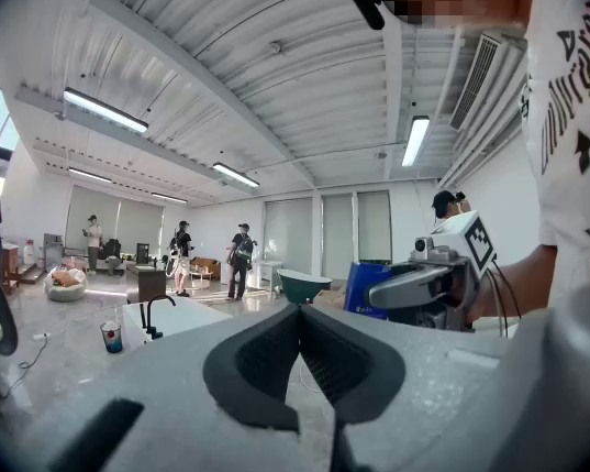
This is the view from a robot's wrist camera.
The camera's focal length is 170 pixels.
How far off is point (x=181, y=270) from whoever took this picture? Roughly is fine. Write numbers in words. Three hundred thirty-two centimetres.
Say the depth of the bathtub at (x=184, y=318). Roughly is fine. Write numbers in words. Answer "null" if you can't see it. One hundred thirty-nine centimetres.
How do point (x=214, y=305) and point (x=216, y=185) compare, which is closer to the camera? Point (x=214, y=305).
